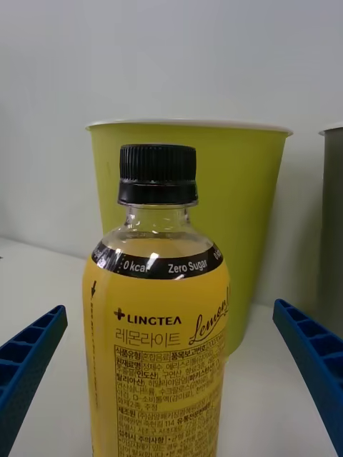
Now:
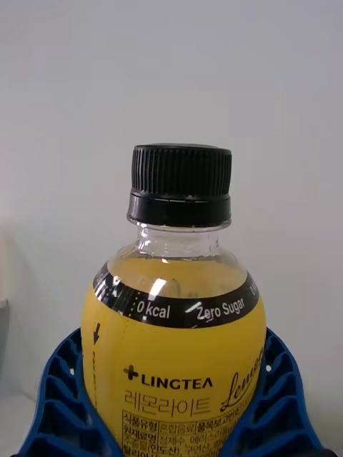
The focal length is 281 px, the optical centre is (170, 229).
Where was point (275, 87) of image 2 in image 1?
out of view
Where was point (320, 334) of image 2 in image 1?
[309, 79]
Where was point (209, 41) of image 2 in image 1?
out of view
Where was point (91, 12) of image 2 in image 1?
out of view
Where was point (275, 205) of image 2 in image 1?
out of view
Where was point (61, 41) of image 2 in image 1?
out of view
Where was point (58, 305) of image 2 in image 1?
[21, 119]
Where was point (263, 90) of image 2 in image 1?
out of view
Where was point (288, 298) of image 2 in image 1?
[284, 43]
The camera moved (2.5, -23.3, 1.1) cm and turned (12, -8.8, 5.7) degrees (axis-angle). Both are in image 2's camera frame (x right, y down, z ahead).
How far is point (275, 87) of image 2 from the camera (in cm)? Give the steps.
Same point in image 1: out of view, so can't triangulate
Estimated depth ≈ 30.1 cm
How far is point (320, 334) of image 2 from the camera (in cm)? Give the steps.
Same point in image 1: (309, 79)
Lens distortion: small
With the camera's turn undone = (309, 79) rotated by (-12, 8.8, -5.7) degrees = (338, 124)
Parallax in y = 124 - 334 = -210 px
Pixels from centre = 124 - 229 = -105 px
Depth = (focal length * move down - pixels from centre * move ahead) / parallax = (281 * (-23.3) - (-105) * 1.1) / (-210) = (-6547.3 - (-115.5)) / (-210) = -6431.8 / (-210) = 30.6 cm
